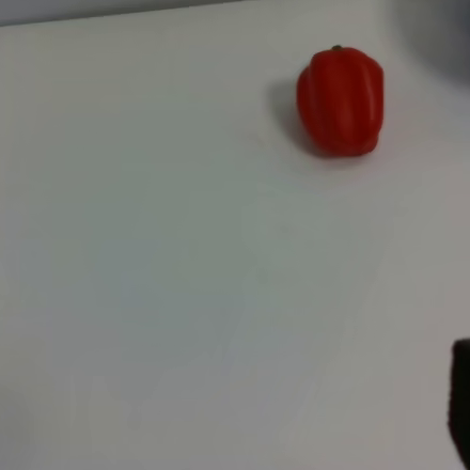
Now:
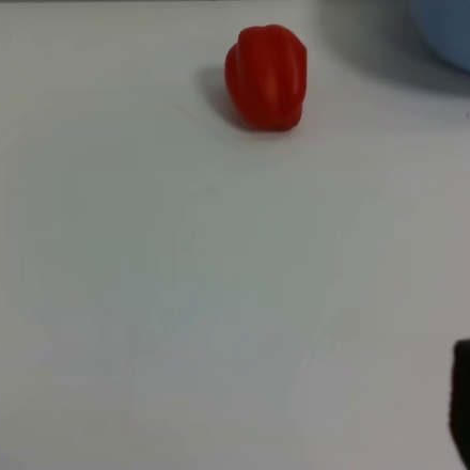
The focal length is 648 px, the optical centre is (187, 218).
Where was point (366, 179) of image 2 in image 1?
[452, 209]
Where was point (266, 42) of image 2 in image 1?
[339, 68]
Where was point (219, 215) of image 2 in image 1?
[299, 259]
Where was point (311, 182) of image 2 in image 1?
[392, 215]
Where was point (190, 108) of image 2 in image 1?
[261, 133]
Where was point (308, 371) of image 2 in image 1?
[398, 434]
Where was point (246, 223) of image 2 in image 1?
[326, 268]
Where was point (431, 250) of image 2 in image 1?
out of view
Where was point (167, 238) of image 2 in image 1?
[248, 288]
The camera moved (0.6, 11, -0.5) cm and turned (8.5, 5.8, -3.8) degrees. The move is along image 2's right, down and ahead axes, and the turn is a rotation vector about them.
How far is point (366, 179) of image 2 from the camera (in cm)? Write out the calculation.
Same point in image 1: (452, 209)
Lens distortion: small
With the camera's turn undone = (452, 209) rotated by (-8.5, -5.8, 3.8) degrees = (377, 319)
Disparity in y = 319 - 179 = 140 px
Pixels from centre = 319 - 218 = 101 px
Depth = (focal length * move down - pixels from centre * move ahead) / disparity = (648 * 11 - 101 * (-0.5)) / 140 = (7128 - (-50.5)) / 140 = 7178.5 / 140 = 51.3 cm
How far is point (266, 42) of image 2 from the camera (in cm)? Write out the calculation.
Same point in image 1: (339, 68)
Lens distortion: small
With the camera's turn undone = (339, 68) rotated by (-8.5, -5.8, 3.8) degrees = (275, 176)
Disparity in y = 176 - 42 = 134 px
Pixels from centre = 176 - 218 = -42 px
Depth = (focal length * move down - pixels from centre * move ahead) / disparity = (648 * 11 - (-42) * (-0.5)) / 134 = (7128 - 21) / 134 = 7107 / 134 = 53.0 cm
